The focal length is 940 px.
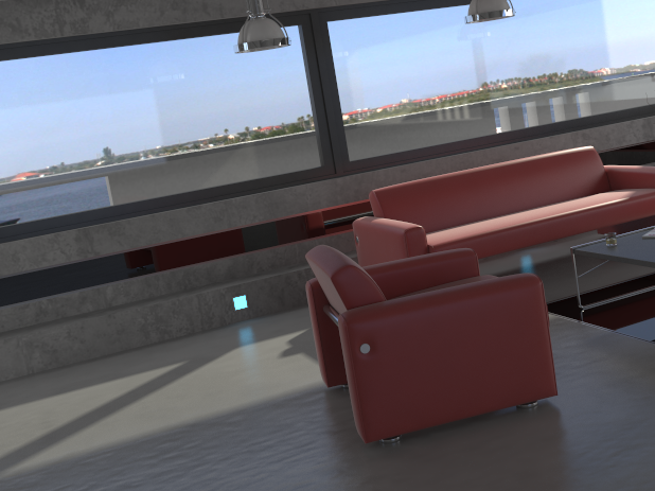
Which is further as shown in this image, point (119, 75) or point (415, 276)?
point (119, 75)

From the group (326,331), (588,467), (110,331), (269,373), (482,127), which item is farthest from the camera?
(482,127)

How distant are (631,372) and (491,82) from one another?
15.0ft

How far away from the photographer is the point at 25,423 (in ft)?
19.9

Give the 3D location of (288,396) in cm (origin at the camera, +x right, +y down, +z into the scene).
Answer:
(-22, 89, 565)

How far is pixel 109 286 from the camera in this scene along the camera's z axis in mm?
7739

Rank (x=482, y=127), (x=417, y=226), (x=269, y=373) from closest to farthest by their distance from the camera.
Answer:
(x=269, y=373) → (x=417, y=226) → (x=482, y=127)

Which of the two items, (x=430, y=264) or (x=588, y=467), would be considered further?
(x=430, y=264)

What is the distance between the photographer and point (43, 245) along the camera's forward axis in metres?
7.53

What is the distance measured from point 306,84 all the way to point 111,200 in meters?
1.95

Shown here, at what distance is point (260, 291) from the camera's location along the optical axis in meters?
7.84

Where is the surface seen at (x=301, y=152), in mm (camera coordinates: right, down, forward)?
(-227, -827, 8339)

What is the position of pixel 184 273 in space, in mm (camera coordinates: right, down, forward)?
(-1171, 223, 7934)

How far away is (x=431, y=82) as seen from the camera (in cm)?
872

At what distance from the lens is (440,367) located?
457cm

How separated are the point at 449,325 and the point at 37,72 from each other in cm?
448

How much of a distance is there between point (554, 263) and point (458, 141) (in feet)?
5.30

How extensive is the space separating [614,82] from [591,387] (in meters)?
5.42

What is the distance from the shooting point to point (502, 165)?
805 centimetres

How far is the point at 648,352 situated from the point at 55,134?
15.9ft

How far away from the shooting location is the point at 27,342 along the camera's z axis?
7256 mm

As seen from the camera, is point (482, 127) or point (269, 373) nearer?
point (269, 373)

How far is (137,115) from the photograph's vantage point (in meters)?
7.82
